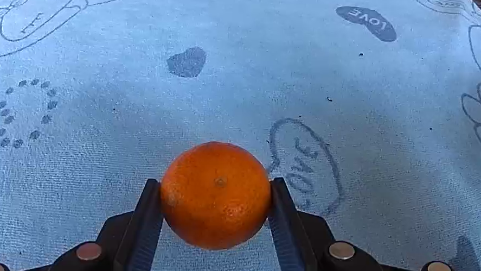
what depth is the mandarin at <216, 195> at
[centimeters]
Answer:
10.4 centimeters
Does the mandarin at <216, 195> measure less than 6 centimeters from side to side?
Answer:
Yes
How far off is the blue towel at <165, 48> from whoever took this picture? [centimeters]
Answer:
27.5 centimeters
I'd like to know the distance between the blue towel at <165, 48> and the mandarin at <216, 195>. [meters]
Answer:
0.191 meters
